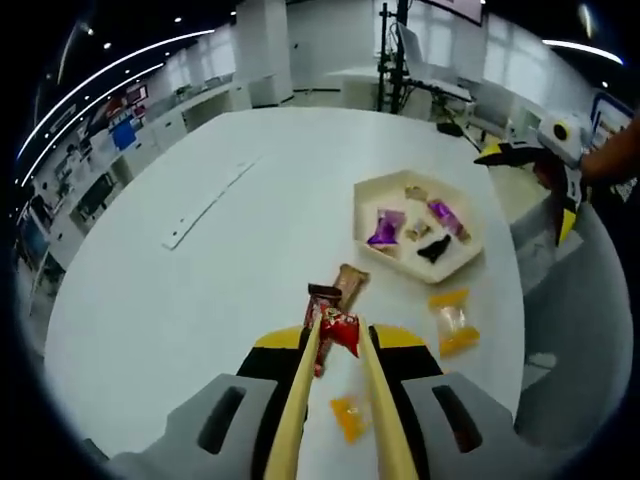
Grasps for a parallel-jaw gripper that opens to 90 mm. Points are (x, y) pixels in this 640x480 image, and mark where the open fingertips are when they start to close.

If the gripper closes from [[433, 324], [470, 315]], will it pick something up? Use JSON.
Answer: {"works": true}

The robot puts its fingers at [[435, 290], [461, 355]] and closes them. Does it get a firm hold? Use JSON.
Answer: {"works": false, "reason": "blocked"}

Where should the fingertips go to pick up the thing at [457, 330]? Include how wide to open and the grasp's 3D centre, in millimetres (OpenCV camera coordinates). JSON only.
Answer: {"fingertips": [[431, 325], [470, 316]], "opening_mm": 58, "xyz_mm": [138, 99, 208]}

